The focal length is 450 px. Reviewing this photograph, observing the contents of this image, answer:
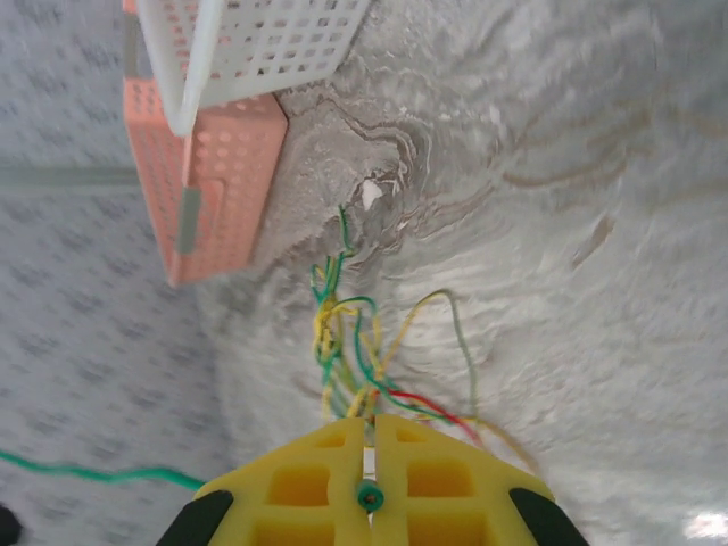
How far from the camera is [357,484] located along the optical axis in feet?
0.217

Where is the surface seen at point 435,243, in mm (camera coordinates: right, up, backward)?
(37, 16, -239)

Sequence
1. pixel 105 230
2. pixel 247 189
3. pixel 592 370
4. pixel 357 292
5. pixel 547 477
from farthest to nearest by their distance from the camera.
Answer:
pixel 105 230 > pixel 247 189 > pixel 357 292 > pixel 547 477 > pixel 592 370

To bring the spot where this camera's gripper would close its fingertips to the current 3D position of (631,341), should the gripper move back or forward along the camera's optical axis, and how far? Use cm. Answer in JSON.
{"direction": "forward", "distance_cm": 6.5}

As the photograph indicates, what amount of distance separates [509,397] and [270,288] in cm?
29.6

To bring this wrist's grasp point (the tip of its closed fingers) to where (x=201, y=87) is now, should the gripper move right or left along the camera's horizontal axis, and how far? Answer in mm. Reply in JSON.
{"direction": "left", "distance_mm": 80}

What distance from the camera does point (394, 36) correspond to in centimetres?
24.5

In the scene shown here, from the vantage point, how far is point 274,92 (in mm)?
380

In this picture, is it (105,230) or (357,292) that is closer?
(357,292)

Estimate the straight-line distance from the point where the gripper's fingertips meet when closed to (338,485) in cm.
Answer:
2.7

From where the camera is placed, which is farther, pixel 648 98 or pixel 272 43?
pixel 272 43

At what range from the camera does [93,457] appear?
0.635 metres

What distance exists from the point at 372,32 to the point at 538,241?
16.3cm

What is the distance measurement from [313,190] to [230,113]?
8.4cm

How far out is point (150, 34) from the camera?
28.3 centimetres

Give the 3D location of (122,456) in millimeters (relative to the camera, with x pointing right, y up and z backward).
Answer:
(-360, -271, -652)

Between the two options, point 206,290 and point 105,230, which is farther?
point 105,230

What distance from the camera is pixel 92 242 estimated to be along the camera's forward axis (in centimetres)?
76.2

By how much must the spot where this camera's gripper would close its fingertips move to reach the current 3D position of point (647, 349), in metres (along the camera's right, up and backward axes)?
(0.098, 0.009, -0.061)

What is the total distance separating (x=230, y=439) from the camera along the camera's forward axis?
0.730 m

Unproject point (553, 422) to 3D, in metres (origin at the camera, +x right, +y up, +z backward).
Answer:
(0.081, -0.064, -0.190)

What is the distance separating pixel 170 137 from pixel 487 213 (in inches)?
20.31

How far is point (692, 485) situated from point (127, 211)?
2.896 feet

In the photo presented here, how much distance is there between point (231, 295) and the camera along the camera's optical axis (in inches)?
22.30

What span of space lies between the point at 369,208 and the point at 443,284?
79mm

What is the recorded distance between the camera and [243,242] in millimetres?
452

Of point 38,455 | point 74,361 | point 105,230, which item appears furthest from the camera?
point 105,230
